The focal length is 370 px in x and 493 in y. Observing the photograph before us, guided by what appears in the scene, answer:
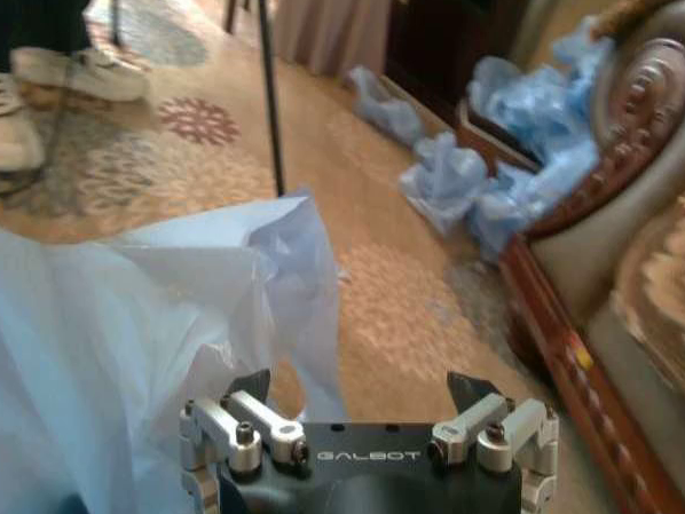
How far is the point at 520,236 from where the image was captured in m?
0.886

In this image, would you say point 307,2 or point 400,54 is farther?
point 400,54

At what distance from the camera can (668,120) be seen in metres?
0.615

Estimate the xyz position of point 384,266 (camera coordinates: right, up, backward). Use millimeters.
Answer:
(99, -16, -900)

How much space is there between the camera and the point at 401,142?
144.1cm

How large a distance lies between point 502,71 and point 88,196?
1615mm

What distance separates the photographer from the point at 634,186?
651 millimetres

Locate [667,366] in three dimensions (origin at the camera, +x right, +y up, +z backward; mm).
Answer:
(426, -108, -492)

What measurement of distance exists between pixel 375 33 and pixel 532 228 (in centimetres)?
96.9

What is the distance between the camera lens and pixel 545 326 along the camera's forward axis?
763 millimetres

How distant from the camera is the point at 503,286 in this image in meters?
1.060

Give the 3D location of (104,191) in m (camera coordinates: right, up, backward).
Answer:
(-0.442, 0.091, -0.681)

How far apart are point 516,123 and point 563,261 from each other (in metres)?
0.616

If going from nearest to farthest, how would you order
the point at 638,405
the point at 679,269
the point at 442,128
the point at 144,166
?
the point at 679,269
the point at 638,405
the point at 144,166
the point at 442,128

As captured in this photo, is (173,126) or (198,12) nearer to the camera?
(173,126)

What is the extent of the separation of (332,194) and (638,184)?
25.66 inches

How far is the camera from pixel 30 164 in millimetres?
624

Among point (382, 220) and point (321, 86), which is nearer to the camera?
point (382, 220)

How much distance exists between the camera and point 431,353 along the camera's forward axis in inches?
30.48

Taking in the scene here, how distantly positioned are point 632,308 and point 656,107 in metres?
0.284

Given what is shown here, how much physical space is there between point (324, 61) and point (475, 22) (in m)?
0.832

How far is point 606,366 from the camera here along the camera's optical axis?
2.120 ft

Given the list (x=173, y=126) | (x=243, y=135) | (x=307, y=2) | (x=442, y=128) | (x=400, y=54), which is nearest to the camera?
(x=173, y=126)
